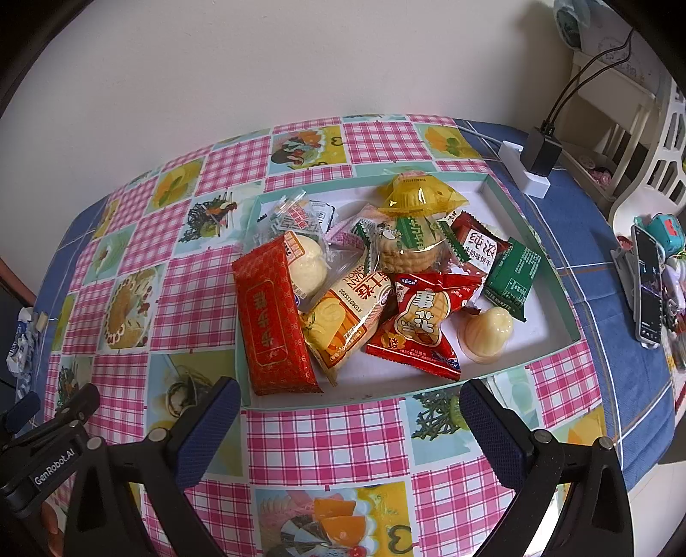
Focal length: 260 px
(1) In the actual world, pixel 164,258 is how far from pixel 477,327 in millimeters? No need to be exact.
Solution: 363 millimeters
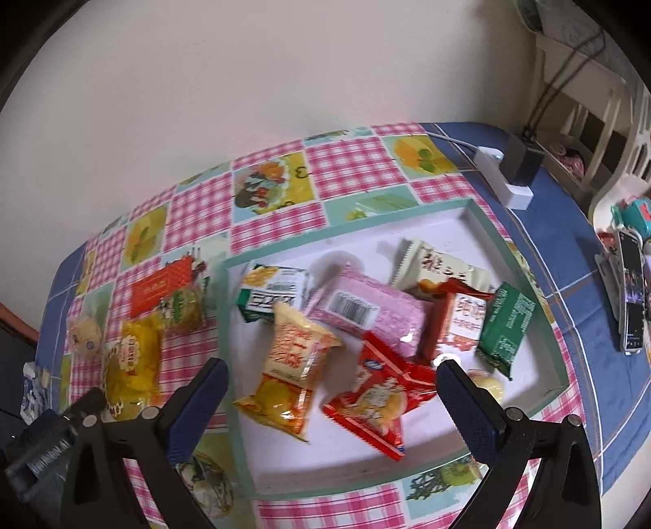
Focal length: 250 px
(2) In the actual world, pixel 511,195 is how far from pixel 409,166 in millimeters? No need to be exact.
Solution: 155 millimeters
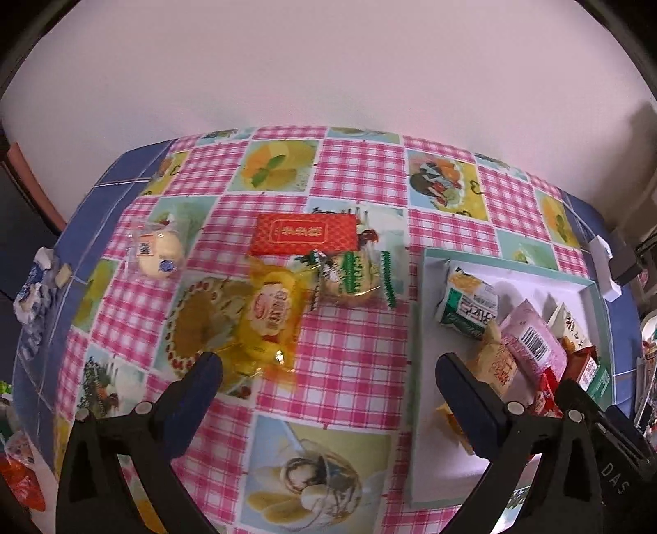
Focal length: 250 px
(3) In the actual world, pixel 340,301 is how far from pixel 398,403 in millimeters? No need to be exact.
Solution: 103 millimeters
